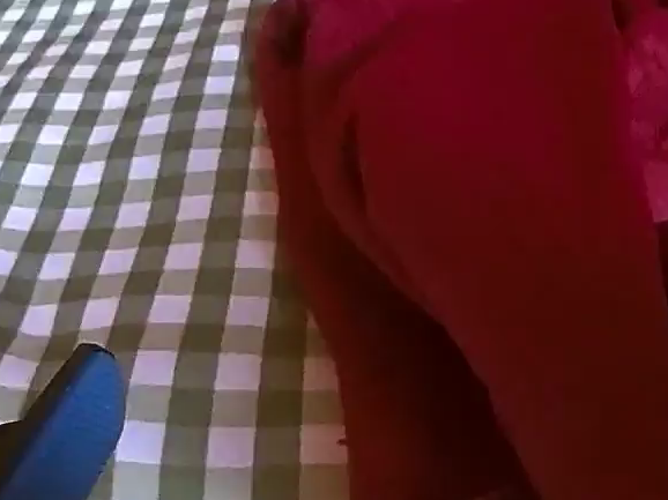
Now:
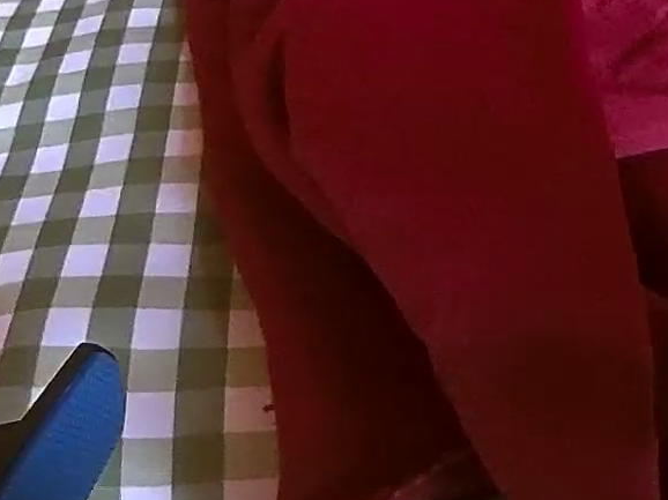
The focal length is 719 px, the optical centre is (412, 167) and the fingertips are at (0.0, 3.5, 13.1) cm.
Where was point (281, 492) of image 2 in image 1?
out of view
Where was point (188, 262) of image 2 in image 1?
[267, 313]
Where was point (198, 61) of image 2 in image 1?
[272, 128]
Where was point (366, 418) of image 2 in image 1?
[426, 447]
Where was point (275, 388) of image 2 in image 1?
[348, 425]
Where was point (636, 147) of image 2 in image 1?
out of view
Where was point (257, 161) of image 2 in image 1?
[332, 223]
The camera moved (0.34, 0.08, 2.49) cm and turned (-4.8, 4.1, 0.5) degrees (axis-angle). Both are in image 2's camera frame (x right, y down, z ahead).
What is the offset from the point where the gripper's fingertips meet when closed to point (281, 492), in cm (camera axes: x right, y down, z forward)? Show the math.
Match in image 1: out of view, so can't triangulate
Depth by eye ≈ 15.6 cm
Right of the camera ≈ -3.1 cm
Down from the camera ≈ 7.7 cm
From the fingertips = (right, down, depth) - fingertips = (-3.1, 7.7, 15.6) - (0.0, 3.5, 13.1) = (-3.1, 4.2, 2.5) cm
Between the fingers? no
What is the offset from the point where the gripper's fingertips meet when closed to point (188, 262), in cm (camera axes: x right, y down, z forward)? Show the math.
Match in image 1: (267, 313)
Lens distortion: too large to triangulate
Depth by eye ≈ 22.4 cm
Right of the camera ≈ -7.3 cm
Down from the camera ≈ 3.1 cm
From the fingertips = (right, down, depth) - fingertips = (-7.3, 3.1, 22.4) - (0.0, 3.5, 13.1) = (-7.3, -0.4, 9.3) cm
Between the fingers? no
